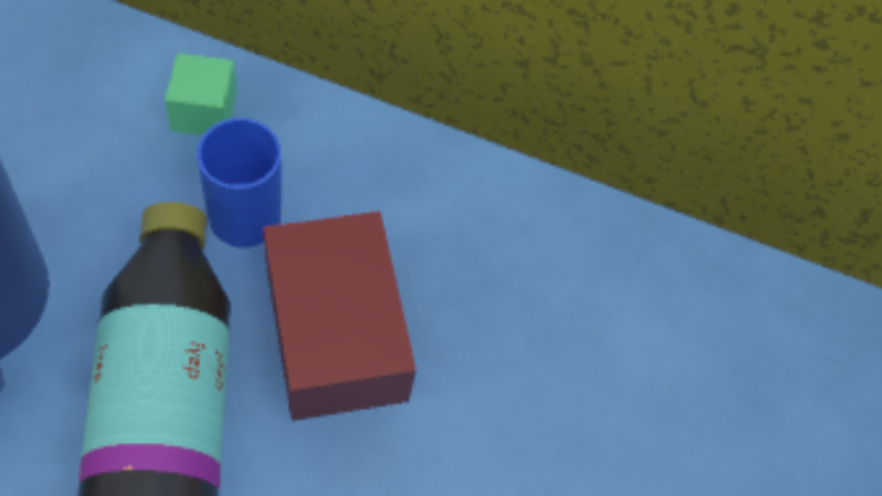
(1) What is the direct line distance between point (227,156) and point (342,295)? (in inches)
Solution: 3.7 in
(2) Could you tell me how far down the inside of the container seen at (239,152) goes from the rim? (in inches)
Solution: 2.1 in
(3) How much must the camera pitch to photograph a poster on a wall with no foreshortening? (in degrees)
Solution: 62 degrees
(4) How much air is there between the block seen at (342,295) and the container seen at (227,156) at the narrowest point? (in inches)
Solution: 0.4 in
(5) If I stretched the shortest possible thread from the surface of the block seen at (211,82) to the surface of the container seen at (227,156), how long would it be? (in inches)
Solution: 1.1 in
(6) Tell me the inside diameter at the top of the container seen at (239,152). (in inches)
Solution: 1.4 in
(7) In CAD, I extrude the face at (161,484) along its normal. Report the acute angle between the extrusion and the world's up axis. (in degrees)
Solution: 17 degrees
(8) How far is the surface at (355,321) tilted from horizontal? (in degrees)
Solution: 0 degrees
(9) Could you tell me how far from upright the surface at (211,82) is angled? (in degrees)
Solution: 89 degrees
